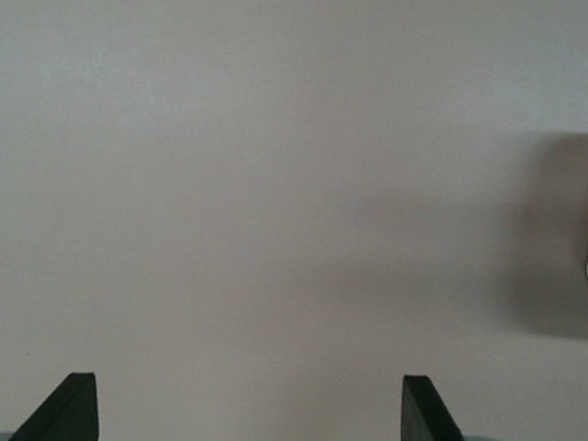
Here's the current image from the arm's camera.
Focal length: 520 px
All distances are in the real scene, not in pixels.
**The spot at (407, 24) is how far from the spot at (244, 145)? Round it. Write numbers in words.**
twenty-four centimetres

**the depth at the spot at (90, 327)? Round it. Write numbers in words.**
sixty-six centimetres

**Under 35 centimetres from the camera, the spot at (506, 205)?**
no

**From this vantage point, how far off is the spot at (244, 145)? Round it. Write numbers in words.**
sixty-three centimetres

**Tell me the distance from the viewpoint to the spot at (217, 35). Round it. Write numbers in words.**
sixty centimetres

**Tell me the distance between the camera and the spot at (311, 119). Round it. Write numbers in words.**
sixty-two centimetres

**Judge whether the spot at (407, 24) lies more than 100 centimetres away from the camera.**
no

